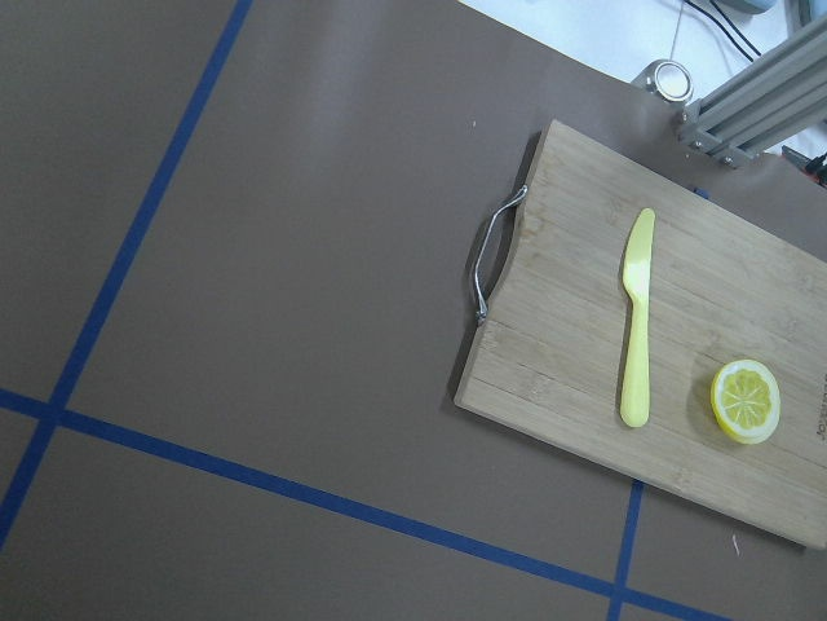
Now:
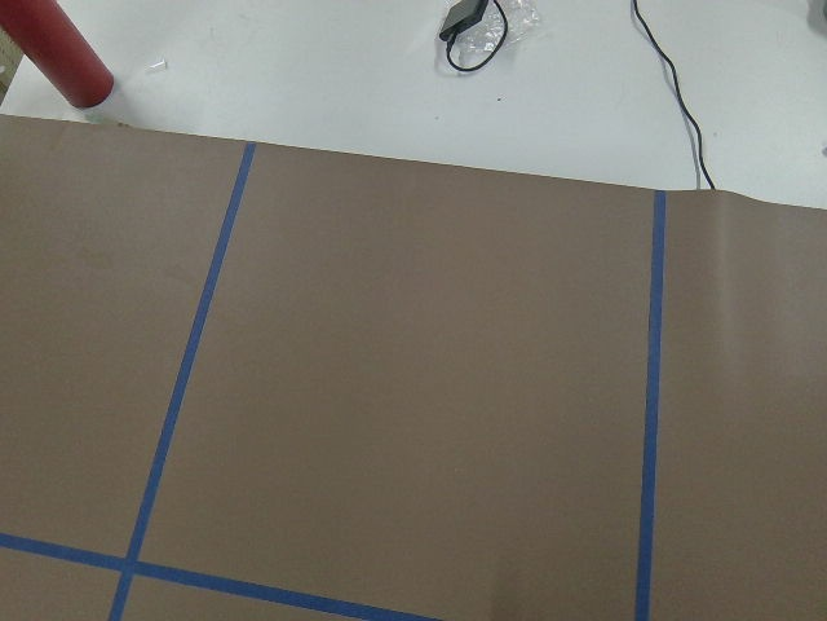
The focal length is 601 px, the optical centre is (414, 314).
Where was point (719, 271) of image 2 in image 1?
[320, 24]
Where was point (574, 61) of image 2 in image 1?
out of view
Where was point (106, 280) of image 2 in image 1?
out of view
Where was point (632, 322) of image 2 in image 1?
[194, 45]
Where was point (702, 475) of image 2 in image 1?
[212, 228]
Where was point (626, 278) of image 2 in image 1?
out of view
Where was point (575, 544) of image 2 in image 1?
[19, 265]
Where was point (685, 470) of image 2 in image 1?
[194, 218]
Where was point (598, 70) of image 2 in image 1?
out of view
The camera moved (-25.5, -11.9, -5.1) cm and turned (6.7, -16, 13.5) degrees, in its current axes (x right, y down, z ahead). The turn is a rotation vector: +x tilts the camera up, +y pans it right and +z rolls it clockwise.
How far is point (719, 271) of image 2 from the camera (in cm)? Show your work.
Same point in image 1: (320, 24)
Lens distortion: small
Corrected for the turn = (320, 24) rotated by (-6.7, 16, -13.5) degrees = (435, 119)
Disparity in x = 435 - 719 = -284 px
Pixels from centre = 435 - 414 = 21 px
Depth = (focal length * move right - pixels from centre * move ahead) / disparity = (601 * (-25.5) - 21 * (-5.1)) / (-284) = (-15325.5 - (-107.1)) / (-284) = -15218.4 / (-284) = 53.6 cm
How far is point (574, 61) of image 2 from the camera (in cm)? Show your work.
Same point in image 1: out of view, so can't triangulate
Estimated depth ≈ 74.2 cm
